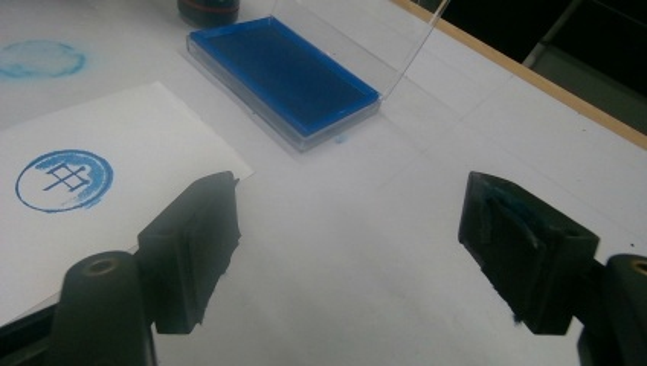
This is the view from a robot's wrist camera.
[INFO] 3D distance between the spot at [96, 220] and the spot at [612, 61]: 69 in
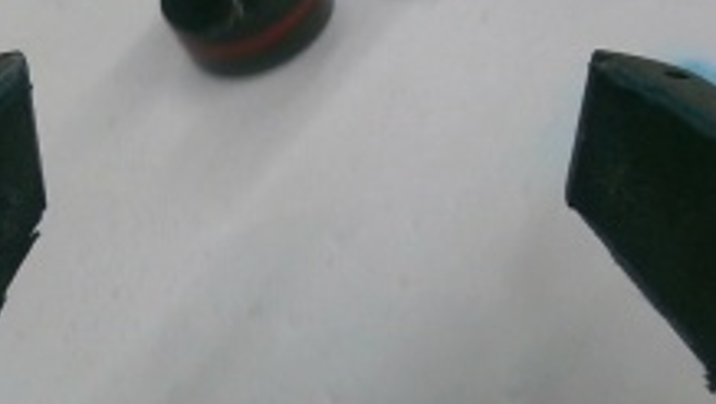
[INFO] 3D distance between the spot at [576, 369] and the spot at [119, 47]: 7 in
